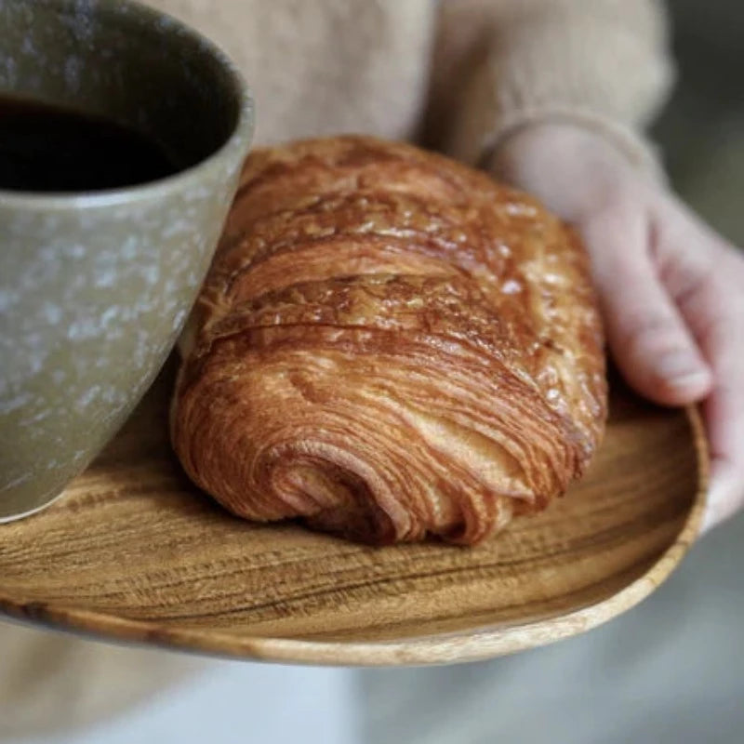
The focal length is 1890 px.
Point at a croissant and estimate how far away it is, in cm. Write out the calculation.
Location: (387, 349)
Endpoints: (193, 319), (603, 382)
Apparent span = √((603 - 193)² + (382 - 319)²) = 415 px
Physical span ≈ 9.2 cm
Depth = focal length × physical span / apparent span = 1890 × 9.2 / 415 = 41.9 cm
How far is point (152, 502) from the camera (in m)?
0.419
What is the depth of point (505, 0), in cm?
61.0
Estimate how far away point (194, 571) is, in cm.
40.5
